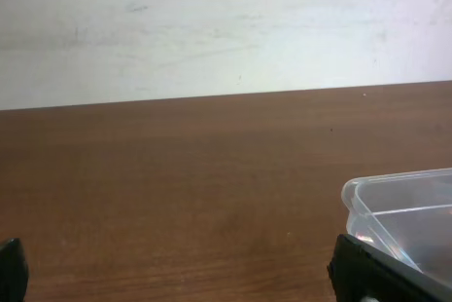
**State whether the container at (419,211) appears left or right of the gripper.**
right

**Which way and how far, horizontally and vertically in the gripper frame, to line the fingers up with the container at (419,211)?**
right by 195 millimeters; down by 93 millimeters

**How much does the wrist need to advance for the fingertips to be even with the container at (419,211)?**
135 millimeters

